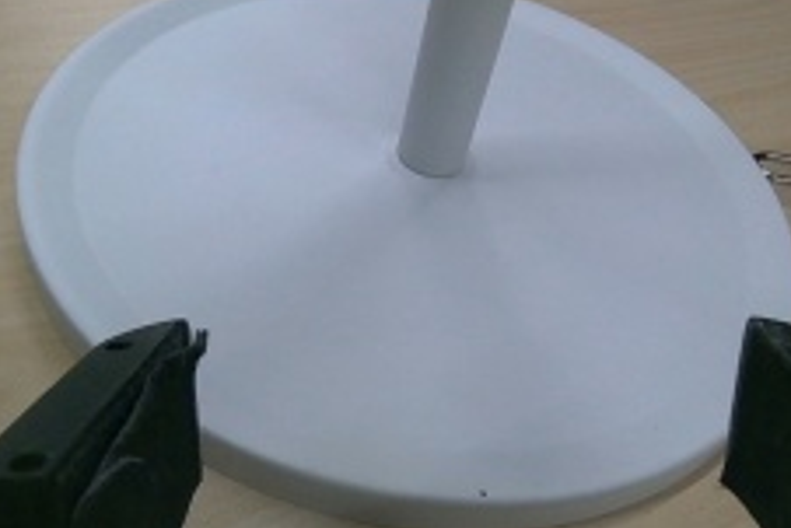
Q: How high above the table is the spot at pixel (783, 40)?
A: Approx. 0 mm
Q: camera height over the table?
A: Approx. 142 mm
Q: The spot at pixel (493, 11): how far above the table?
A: Approx. 60 mm
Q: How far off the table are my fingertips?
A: Approx. 53 mm
